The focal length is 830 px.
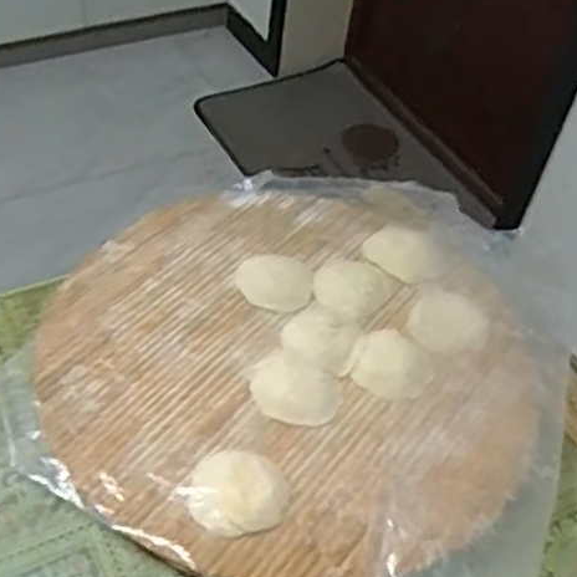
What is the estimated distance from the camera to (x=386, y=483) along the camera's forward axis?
60.1 centimetres

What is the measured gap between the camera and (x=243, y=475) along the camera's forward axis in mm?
578

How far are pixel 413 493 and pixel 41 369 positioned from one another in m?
0.298

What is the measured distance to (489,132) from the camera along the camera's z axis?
7.676 feet

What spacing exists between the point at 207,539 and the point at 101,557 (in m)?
0.076

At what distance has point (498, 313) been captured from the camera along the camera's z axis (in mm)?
744

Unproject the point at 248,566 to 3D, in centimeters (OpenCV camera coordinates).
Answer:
(-2.7, 18.8, 55.1)

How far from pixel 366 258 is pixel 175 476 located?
0.292m

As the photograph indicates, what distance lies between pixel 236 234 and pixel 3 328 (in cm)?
22.6

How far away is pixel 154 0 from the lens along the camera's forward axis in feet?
8.034

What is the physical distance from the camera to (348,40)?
2.564 m

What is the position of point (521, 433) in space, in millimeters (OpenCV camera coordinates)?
(179, 112, 640)

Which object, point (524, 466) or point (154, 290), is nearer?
point (524, 466)

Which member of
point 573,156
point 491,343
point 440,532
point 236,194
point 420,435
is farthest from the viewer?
point 573,156

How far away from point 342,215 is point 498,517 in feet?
1.110

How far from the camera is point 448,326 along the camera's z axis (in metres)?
0.717

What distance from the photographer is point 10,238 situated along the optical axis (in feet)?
5.846

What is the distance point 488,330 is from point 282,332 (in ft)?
0.583

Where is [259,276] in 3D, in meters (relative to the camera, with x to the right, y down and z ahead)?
(-0.026, -0.010, 0.736)

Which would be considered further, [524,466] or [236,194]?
[236,194]

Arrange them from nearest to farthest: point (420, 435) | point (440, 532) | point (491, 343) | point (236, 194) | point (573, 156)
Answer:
1. point (440, 532)
2. point (420, 435)
3. point (491, 343)
4. point (236, 194)
5. point (573, 156)

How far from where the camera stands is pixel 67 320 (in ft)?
2.216

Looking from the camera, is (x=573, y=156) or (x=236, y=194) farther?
(x=573, y=156)
